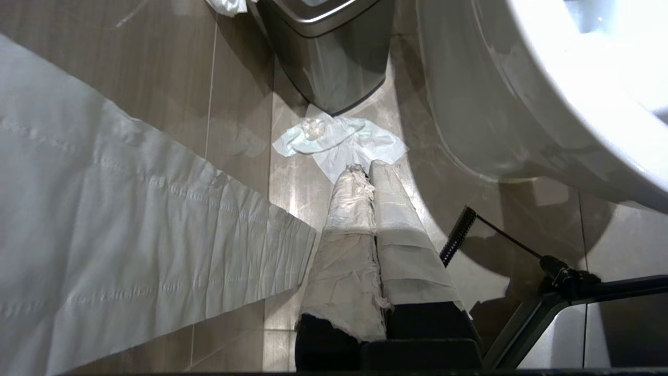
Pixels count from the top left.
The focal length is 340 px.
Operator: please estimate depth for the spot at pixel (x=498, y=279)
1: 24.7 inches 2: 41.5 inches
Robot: 1: 24.7 inches
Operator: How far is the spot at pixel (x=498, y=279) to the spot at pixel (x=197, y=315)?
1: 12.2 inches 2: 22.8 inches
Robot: 2: 22.8 inches
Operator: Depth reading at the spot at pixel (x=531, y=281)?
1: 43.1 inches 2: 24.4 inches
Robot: 2: 24.4 inches
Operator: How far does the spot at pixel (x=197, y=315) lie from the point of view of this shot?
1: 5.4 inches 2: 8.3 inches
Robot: 2: 8.3 inches
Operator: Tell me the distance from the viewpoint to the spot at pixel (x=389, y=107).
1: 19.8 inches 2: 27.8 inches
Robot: 2: 27.8 inches
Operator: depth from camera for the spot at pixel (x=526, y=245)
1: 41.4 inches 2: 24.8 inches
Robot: 2: 24.8 inches
